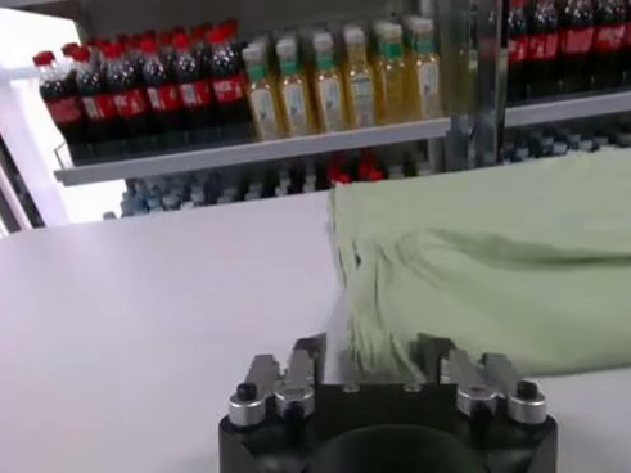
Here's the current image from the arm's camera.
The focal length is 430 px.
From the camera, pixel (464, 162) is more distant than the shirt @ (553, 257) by 24.8 in.
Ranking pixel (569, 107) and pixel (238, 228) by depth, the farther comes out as pixel (569, 107).
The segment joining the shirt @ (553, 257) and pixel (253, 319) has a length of 8.1 in.
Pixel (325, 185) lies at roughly 43.1 in from the camera.
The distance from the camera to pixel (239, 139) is 38.1 in.
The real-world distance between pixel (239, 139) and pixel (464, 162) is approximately 19.8 in.
